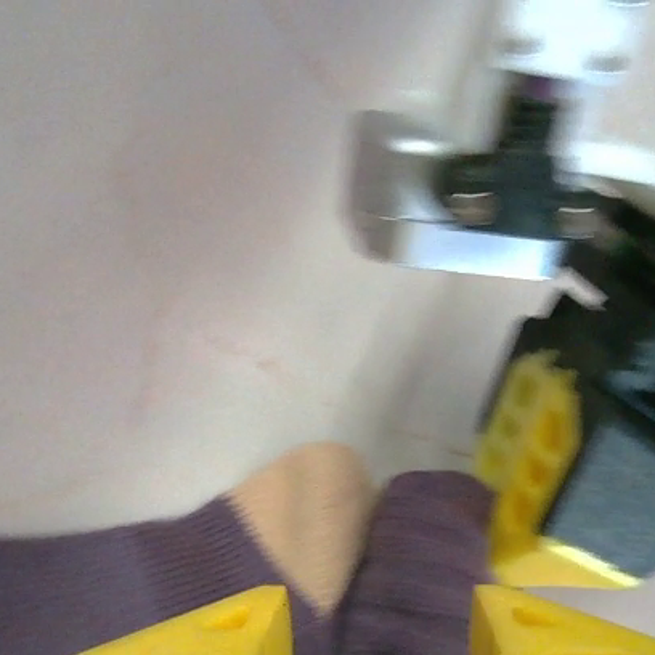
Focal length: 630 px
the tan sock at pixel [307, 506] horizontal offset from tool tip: 2.0 cm left
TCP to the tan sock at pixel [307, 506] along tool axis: 7.6 cm
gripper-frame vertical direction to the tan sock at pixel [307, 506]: down
